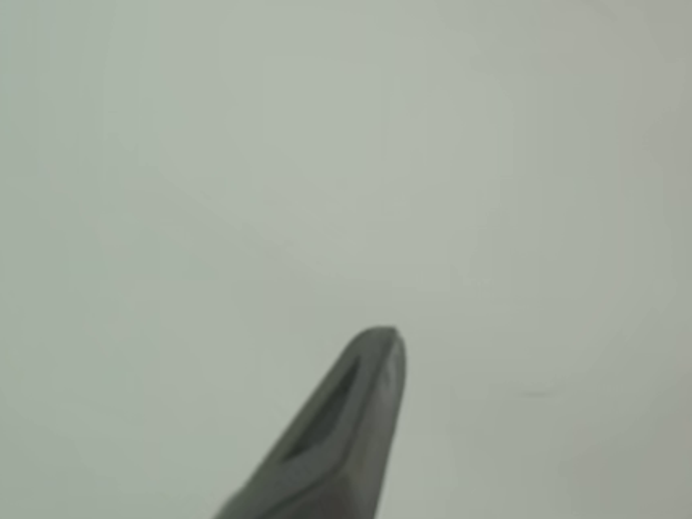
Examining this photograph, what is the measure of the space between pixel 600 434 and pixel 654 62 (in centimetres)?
33.2

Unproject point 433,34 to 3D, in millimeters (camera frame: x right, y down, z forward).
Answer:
(57, -150, 537)

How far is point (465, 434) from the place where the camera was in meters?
0.69

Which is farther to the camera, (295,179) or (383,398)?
(295,179)

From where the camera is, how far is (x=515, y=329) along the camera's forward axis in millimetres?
631

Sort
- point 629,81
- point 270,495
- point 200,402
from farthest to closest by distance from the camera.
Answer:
point 200,402 > point 629,81 > point 270,495

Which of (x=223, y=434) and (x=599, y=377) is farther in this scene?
(x=223, y=434)

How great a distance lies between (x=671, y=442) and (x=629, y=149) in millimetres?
284

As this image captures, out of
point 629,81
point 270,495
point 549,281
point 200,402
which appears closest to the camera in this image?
point 270,495

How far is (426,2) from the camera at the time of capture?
20.81 inches

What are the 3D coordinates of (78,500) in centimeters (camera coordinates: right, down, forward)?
(-24.8, 23.1, 82.4)

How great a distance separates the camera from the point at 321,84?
0.57m

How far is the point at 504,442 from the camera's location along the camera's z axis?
0.69 meters

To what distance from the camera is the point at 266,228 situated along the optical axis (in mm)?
637

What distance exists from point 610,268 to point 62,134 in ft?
1.34

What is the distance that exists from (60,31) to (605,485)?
1.839 ft

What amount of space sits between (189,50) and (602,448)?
0.46 m

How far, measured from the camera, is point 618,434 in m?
0.66

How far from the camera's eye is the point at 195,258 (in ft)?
2.18

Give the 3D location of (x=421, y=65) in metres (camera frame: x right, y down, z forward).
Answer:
(0.051, -0.132, 0.549)

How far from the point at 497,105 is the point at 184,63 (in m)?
0.21

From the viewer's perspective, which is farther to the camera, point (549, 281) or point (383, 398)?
point (549, 281)

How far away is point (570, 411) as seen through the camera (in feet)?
2.16
